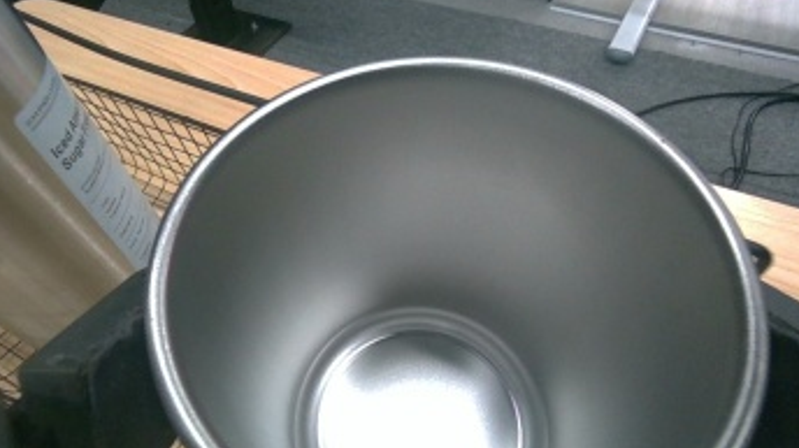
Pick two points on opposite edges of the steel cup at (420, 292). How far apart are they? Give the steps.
Real size ≈ 7.9 cm
Opposite edges: (149, 292), (758, 292)
Apparent size = 758 - 149 = 609 px
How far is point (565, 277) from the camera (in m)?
0.095
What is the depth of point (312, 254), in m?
0.097
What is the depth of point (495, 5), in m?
1.569
